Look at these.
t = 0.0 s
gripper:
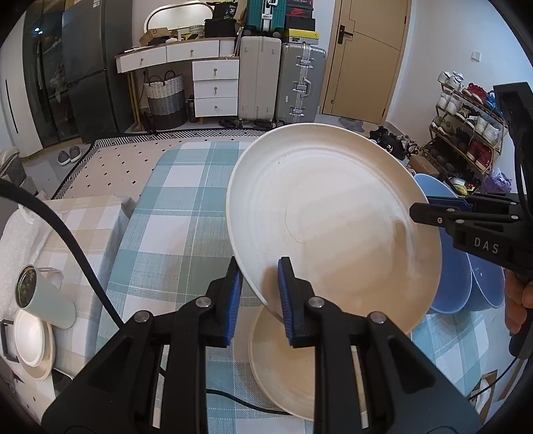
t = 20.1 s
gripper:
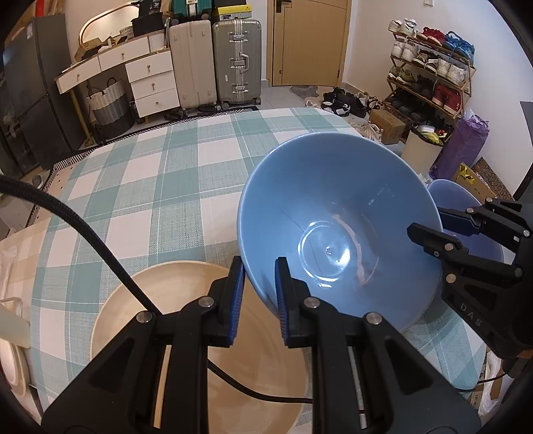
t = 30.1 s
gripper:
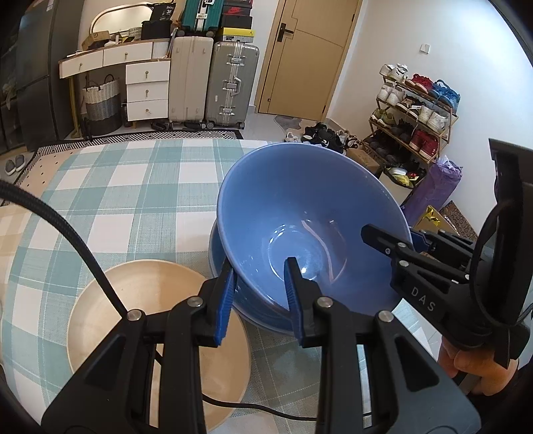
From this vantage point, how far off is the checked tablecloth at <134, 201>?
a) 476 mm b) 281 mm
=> a
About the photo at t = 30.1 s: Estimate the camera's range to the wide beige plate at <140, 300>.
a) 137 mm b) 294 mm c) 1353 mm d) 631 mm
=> b
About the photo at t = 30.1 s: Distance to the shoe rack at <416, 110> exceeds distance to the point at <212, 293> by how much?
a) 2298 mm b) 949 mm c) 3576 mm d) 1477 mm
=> d
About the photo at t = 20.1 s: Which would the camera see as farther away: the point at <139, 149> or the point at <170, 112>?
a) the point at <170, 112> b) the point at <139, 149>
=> a
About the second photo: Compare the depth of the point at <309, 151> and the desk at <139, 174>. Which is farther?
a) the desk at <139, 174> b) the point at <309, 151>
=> a
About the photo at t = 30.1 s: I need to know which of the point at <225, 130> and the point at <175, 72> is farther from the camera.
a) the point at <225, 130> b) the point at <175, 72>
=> a
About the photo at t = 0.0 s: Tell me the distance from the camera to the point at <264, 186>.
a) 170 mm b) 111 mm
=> a
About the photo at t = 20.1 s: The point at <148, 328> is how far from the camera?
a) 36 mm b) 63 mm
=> b
